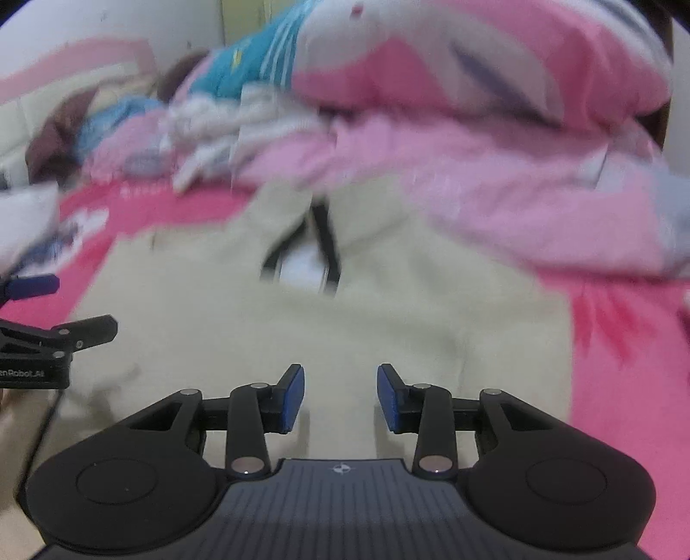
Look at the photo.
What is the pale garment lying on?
It is lying on a bed with a bright pink cover.
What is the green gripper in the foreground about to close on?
The gripper in the foreground is black with blue fingertips, not green, and nothing is between its fingers.
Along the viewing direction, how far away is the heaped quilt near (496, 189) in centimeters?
31.6cm.
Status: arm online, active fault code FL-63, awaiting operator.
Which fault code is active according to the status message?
Fault code FL-63
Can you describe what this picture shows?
A black robot gripper with two open fingers faces a pale beige garment spread out flat, with another robot arm at the left and heaped bedding and clothes behind.
